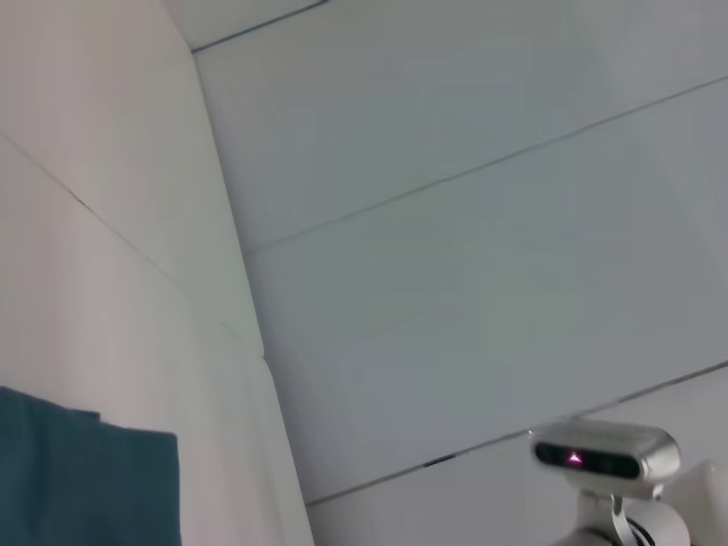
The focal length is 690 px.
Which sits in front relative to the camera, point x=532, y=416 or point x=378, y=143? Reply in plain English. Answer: The nearer one is point x=532, y=416.
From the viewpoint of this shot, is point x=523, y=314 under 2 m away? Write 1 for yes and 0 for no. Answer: 1
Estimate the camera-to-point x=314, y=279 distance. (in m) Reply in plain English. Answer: Maybe 1.012 m.
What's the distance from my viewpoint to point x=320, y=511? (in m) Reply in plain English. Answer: 0.901 m, roughly.
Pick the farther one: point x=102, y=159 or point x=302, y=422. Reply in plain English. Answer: I'd go with point x=302, y=422.
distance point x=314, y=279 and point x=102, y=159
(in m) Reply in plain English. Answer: Around 0.440 m, point to point.
